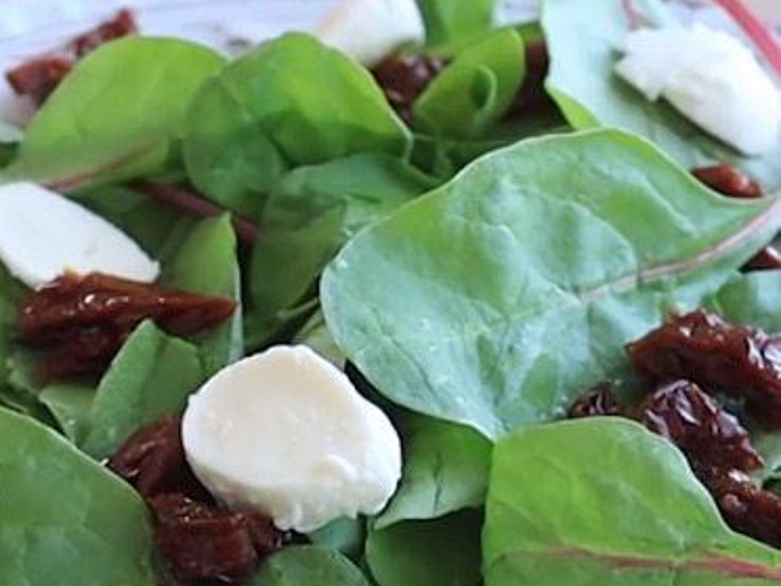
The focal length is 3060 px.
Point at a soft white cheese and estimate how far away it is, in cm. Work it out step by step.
Position in the image: (290, 440)
Opposite edges: (187, 406), (397, 477)
Size in pixels = √((397 − 187)² + (477 − 406)²) = 222 px
Real size ≈ 2.8 cm
Depth = focal length × real size / size in pixels = 3060 × 2.8 / 222 = 38.6 cm
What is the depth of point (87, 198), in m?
0.455
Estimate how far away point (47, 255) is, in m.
0.436
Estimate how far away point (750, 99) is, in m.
0.453
